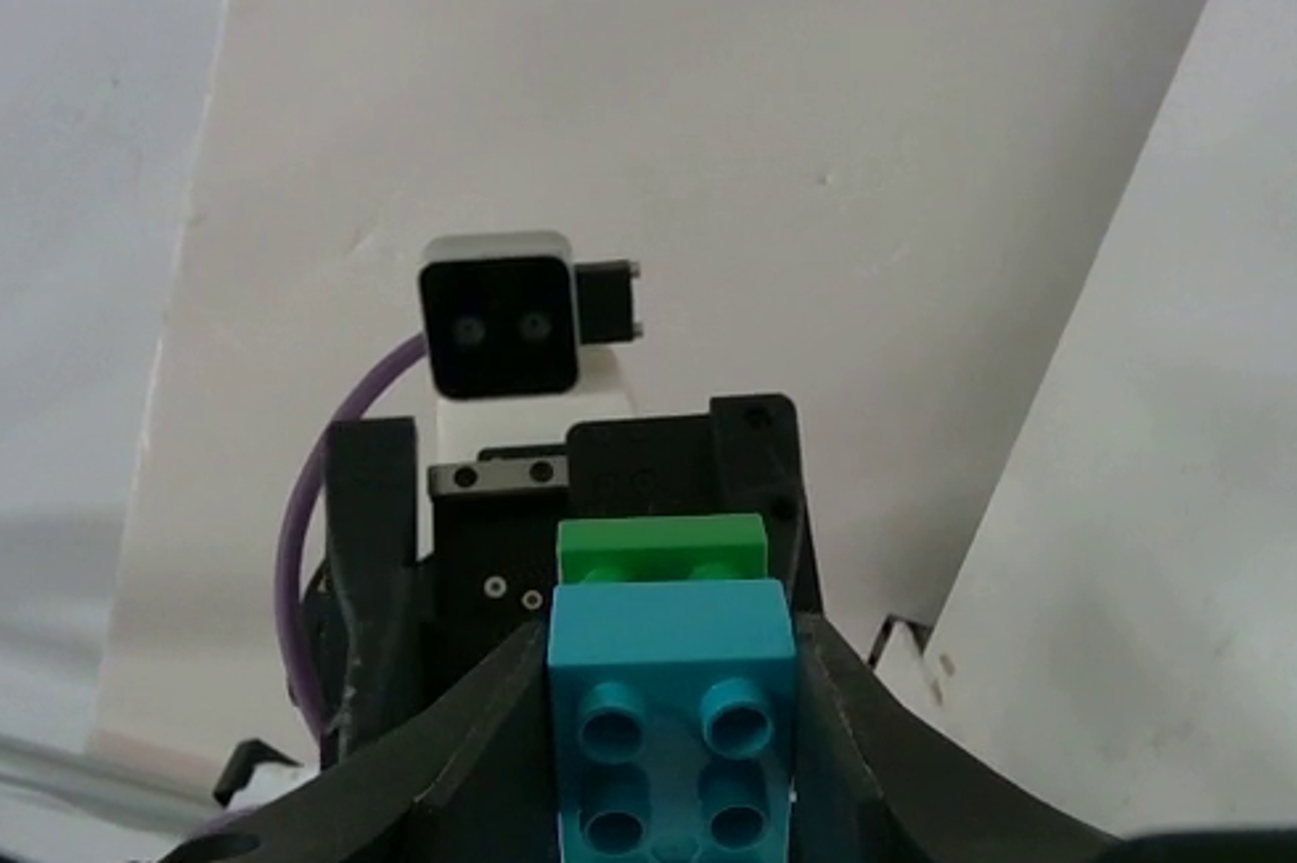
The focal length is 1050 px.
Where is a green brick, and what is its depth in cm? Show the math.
Pixel: (660, 549)
Endpoints: (556, 552), (765, 545)
Span in the image = sqrt((765 - 556)^2 + (552 - 545)^2) = 209 px
Real span ≈ 3.2 cm
Distance from the camera = focal length * real span / span in the image = 1050 * 3.2 / 209 = 16.1 cm
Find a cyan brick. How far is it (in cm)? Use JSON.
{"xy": [673, 814], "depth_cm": 14.0}
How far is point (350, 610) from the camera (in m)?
0.217
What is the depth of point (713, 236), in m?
0.681
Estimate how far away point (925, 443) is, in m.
0.733
